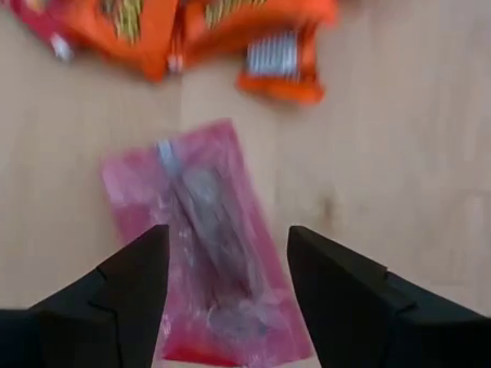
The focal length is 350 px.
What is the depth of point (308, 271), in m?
0.090
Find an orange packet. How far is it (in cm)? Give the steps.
Pixel: (120, 15)
Edges: (65, 18), (172, 30)
Size in pixels = √((172 − 65)² + (30 − 18)²) = 108 px
Actual size ≈ 4.9 cm
Distance = focal length × actual size ÷ size in pixels = 350 × 4.9 ÷ 108 = 15.9 cm
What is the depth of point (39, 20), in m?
0.164
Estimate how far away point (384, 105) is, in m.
0.178
